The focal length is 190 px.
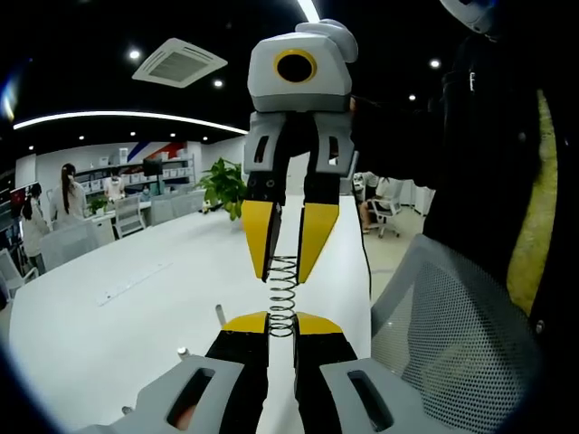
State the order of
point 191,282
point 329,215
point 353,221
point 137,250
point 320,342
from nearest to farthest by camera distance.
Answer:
point 320,342
point 329,215
point 191,282
point 137,250
point 353,221

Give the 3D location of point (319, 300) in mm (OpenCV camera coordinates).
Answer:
(68, 152, 358)

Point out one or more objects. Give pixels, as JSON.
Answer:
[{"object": "spring", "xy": [284, 293]}]

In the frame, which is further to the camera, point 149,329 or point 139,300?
point 139,300

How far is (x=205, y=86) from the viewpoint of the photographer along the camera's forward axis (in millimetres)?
2871

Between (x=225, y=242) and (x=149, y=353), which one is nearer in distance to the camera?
(x=149, y=353)

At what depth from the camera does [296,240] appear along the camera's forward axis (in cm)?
70.5

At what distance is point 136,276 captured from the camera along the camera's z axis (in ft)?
1.432

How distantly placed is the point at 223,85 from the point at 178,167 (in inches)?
141.36

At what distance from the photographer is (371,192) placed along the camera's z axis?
9.759ft

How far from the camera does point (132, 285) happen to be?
0.387 metres

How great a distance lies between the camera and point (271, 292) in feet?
1.292

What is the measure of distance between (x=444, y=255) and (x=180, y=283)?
0.550 meters

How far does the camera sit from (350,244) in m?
0.627

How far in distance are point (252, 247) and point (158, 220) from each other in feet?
8.282

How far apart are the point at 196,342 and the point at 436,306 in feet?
1.168

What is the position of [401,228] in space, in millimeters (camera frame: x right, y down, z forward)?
(2209, 67, 3192)

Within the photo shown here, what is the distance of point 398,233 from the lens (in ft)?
9.245
